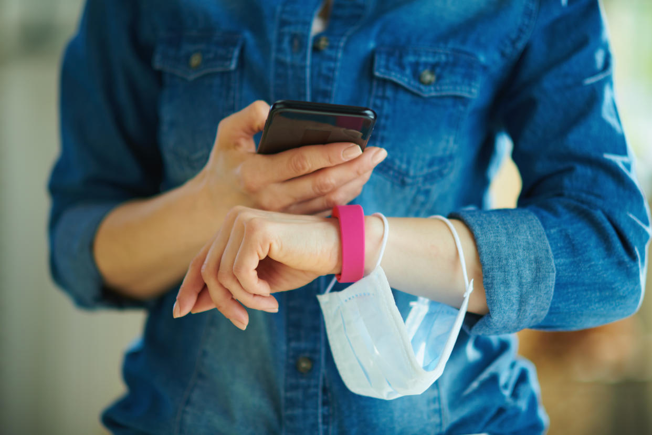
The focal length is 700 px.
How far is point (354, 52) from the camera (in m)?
0.613
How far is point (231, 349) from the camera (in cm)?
64.5
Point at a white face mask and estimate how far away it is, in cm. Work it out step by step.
Position in the image: (387, 335)
Endpoints: (333, 353), (465, 308)
Size in pixels = sqrt((465 - 333)^2 + (353 - 308)^2) = 139 px
True size ≈ 10.7 cm
Distance from the camera = focal length * true size / size in pixels = 700 * 10.7 / 139 = 53.9 cm
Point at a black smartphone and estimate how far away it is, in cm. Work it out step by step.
Position in the image: (314, 126)
Endpoints: (263, 130), (375, 121)
Size in pixels = sqrt((375 - 263)^2 + (130 - 121)^2) = 112 px
True size ≈ 7.8 cm
Distance from the camera = focal length * true size / size in pixels = 700 * 7.8 / 112 = 48.8 cm
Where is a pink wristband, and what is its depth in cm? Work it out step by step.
Position in the image: (350, 241)
Endpoints: (349, 205), (353, 281)
Size in pixels = sqrt((353 - 349)^2 + (281 - 205)^2) = 76 px
True size ≈ 5.5 cm
Distance from the camera = focal length * true size / size in pixels = 700 * 5.5 / 76 = 50.7 cm
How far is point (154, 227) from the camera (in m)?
0.636
